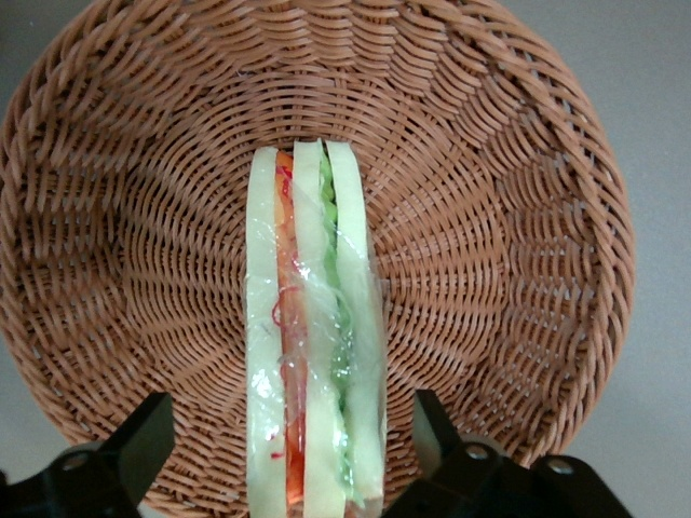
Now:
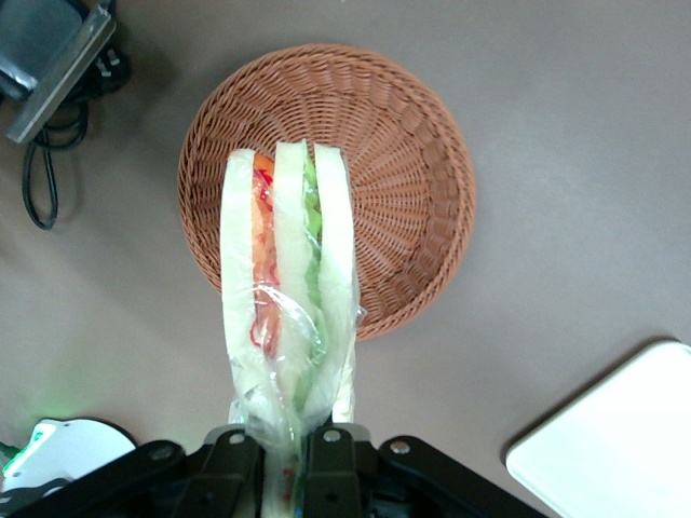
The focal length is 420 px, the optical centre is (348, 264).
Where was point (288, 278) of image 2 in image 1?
moved
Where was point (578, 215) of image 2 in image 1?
out of view
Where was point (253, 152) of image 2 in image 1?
moved
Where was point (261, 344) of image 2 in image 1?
moved
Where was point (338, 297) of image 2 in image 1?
moved
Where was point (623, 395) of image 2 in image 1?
out of view
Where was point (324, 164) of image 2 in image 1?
moved
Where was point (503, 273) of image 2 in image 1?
[640, 400]
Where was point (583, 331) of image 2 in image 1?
out of view
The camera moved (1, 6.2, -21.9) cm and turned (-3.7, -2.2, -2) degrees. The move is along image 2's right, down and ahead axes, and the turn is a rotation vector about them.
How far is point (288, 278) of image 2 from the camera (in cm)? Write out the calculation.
In image 1: it moved, so can't triangulate
Depth by eye ≈ 13.0 cm
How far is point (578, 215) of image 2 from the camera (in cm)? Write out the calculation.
In image 1: out of view, so can't triangulate
Depth by eye ≈ 43.9 cm
